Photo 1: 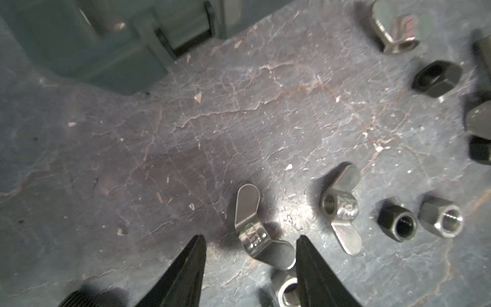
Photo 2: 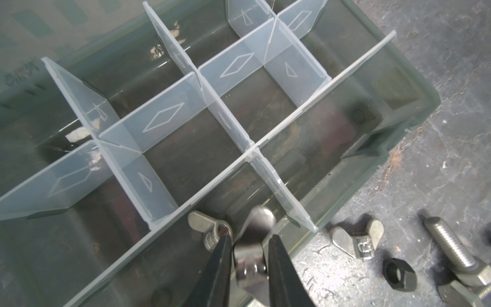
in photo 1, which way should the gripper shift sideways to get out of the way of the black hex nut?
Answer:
left
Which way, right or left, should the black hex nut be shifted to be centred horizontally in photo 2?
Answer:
left
